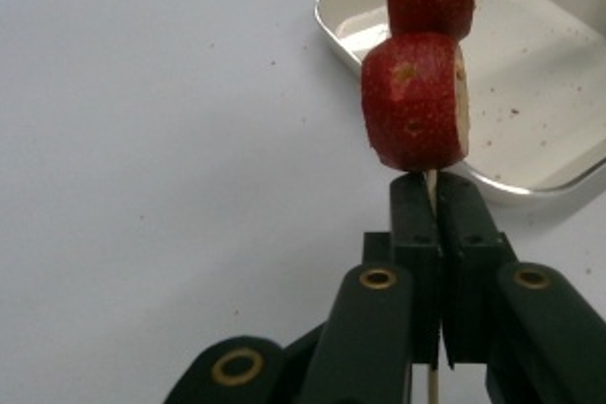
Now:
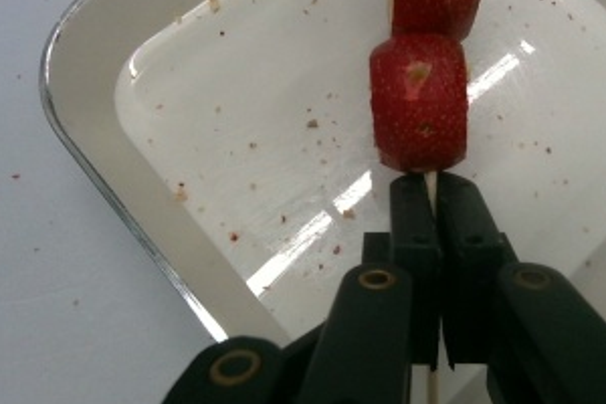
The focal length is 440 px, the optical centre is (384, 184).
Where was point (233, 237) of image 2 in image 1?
hidden
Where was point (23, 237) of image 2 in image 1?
[274, 88]
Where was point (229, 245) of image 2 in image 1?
hidden
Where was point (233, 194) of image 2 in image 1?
hidden
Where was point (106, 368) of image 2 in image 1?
[320, 151]
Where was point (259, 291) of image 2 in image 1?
hidden
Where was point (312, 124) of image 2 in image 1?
hidden
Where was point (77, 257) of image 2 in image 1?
[305, 101]
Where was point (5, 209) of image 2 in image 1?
[265, 75]
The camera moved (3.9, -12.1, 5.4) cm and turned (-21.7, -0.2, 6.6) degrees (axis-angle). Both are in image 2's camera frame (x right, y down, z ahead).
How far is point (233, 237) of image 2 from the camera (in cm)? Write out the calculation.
Same point in image 1: hidden, so can't triangulate
Estimated depth ≈ 11.4 cm
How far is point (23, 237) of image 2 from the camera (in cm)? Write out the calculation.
Same point in image 1: (274, 88)
Lens distortion: small
Without the rotation = (274, 88) rotated by (21.7, 0.2, -6.6) degrees = (234, -95)
Shift in y = -95 - 237 = -332 px
Pixels from centre = -95 - 184 = -279 px
Depth = (focal length × move down - pixels from centre × move ahead) / shift = (440 × (-12.1) - (-279) × 5.4) / (-332) = (-5324 - (-1506.6)) / (-332) = -3817.4 / (-332) = 11.5 cm
